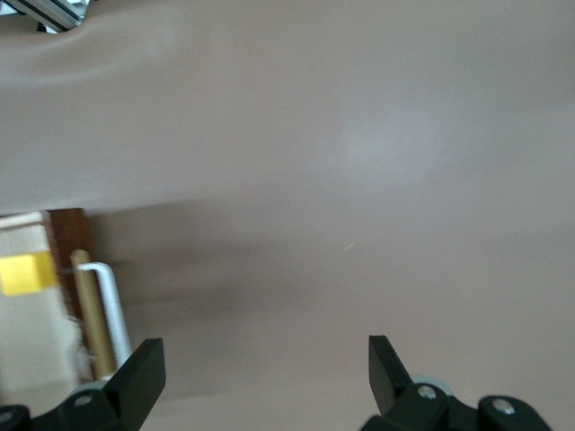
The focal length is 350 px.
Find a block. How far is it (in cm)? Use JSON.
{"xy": [28, 274], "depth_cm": 44.8}
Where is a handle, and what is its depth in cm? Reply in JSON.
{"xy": [108, 305], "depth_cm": 46.9}
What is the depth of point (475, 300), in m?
0.583
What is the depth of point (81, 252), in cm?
46.5
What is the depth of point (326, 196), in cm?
58.3
